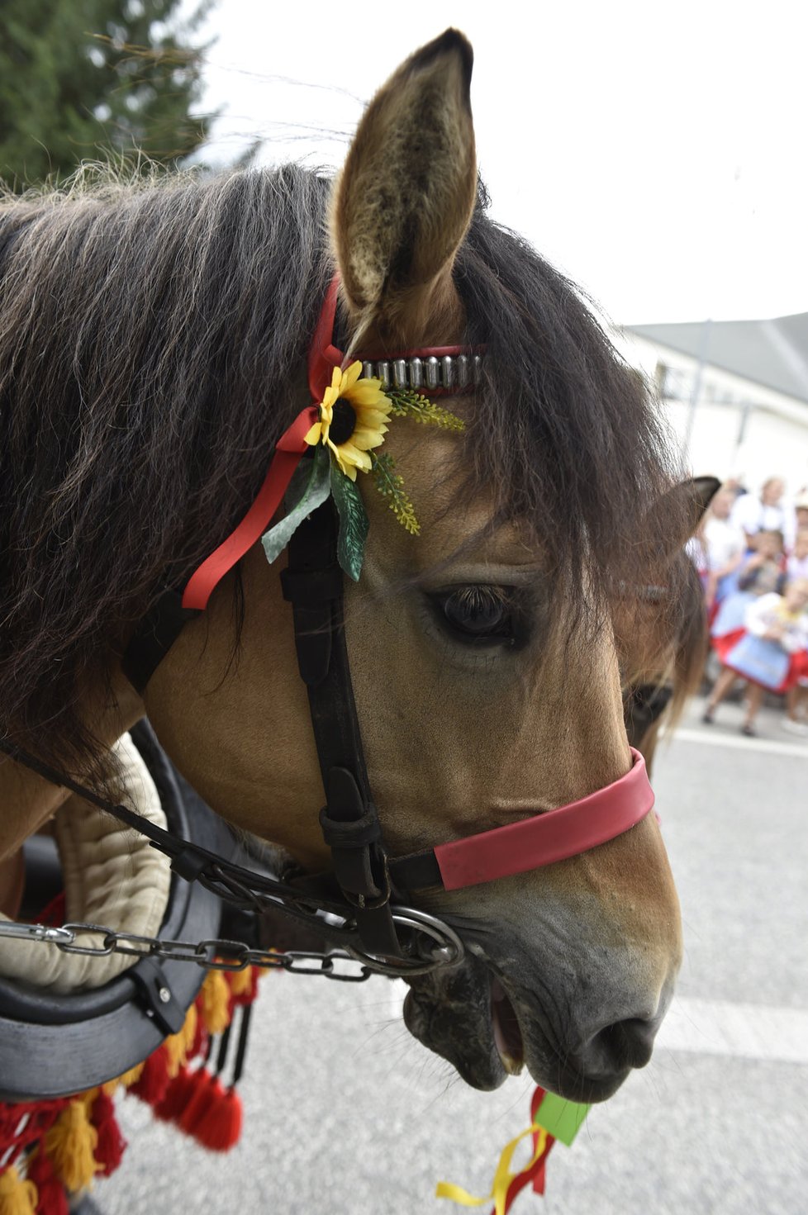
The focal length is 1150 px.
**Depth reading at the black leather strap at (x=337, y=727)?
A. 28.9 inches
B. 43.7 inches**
A. 28.9 inches

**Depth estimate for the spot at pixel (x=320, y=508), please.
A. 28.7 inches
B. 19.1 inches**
A. 28.7 inches

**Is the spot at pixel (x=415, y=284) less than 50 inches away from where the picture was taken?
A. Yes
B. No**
A. Yes

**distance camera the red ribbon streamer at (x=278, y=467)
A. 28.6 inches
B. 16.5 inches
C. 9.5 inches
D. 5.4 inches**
A. 28.6 inches

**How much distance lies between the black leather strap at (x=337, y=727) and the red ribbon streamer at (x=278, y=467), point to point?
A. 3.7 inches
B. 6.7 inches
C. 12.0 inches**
B. 6.7 inches

